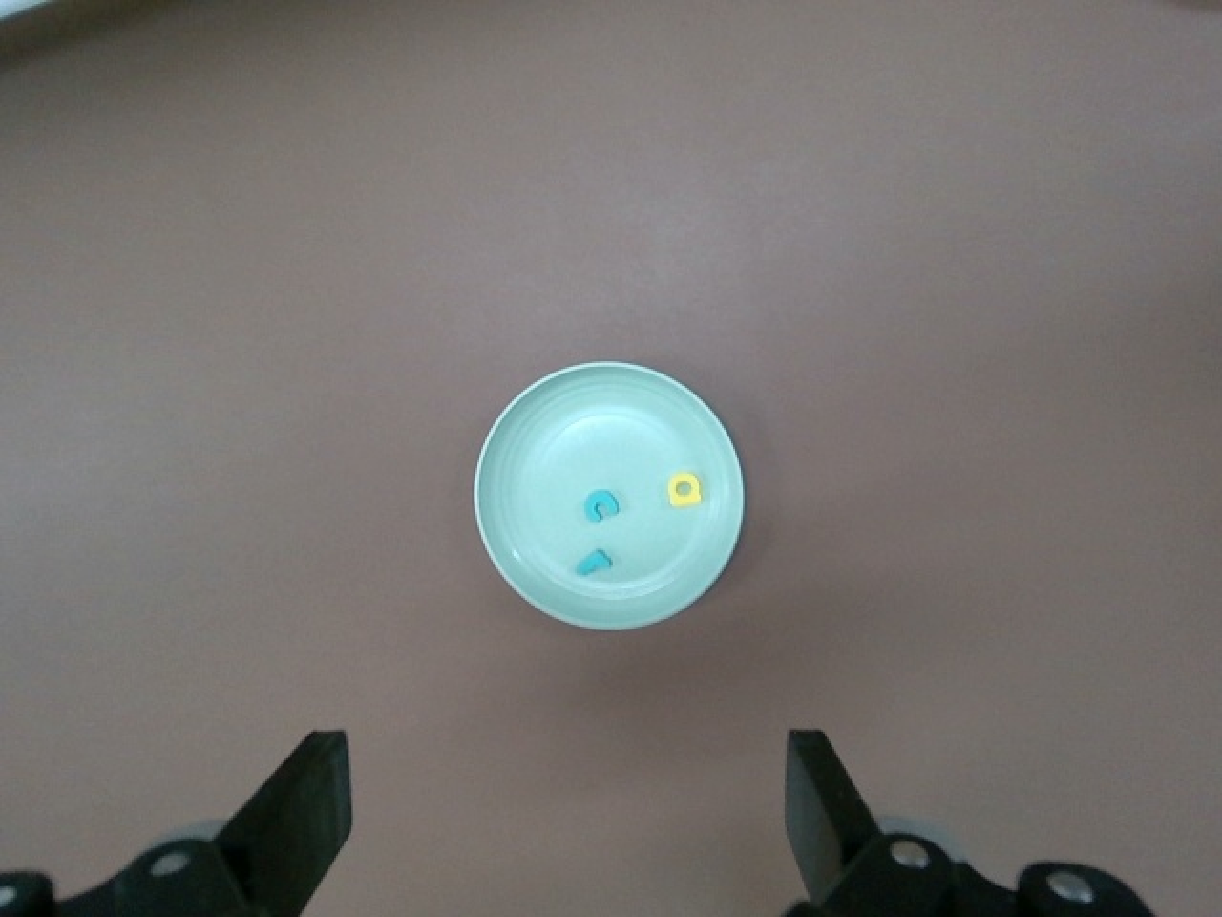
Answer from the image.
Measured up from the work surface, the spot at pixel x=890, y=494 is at 0.000 m.
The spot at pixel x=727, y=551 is 0.026 m above the work surface.
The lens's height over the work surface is 0.557 m.
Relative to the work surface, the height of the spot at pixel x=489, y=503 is 0.021 m.
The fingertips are 0.402 m off the work surface.
